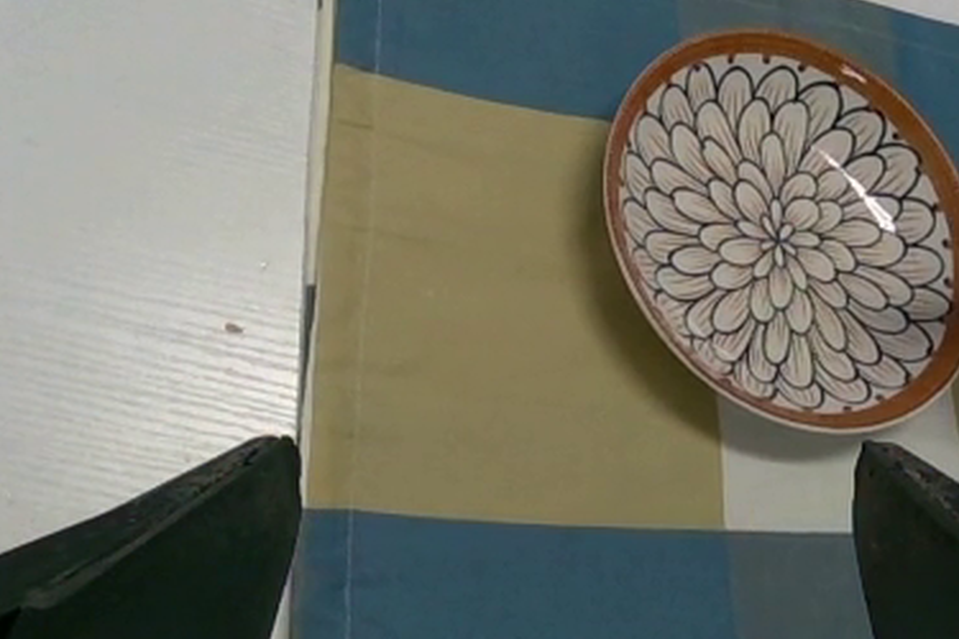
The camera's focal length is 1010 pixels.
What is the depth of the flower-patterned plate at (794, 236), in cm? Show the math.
Physical span ~ 20.6 cm
Edges: (667, 54), (920, 407)
Span in pixels = sqrt((920 - 667)**2 + (407 - 54)**2) = 434 px
Distance from the camera = focal length * physical span / span in pixels = 1010 * 20.6 / 434 = 47.9 cm
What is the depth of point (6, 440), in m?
0.35
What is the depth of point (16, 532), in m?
0.34
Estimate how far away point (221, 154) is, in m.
0.41
